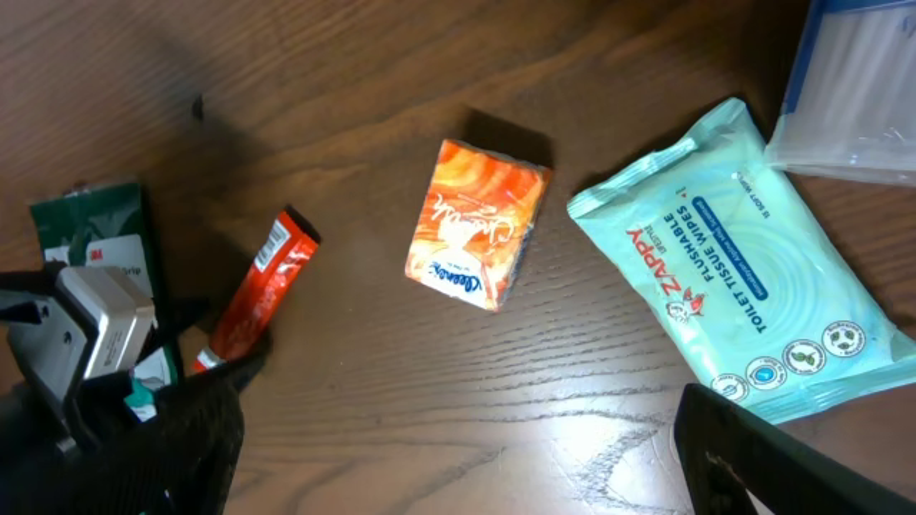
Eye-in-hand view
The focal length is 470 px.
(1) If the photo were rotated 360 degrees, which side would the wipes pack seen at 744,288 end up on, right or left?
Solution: Right.
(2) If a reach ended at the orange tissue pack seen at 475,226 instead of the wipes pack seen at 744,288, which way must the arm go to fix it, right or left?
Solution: Right.
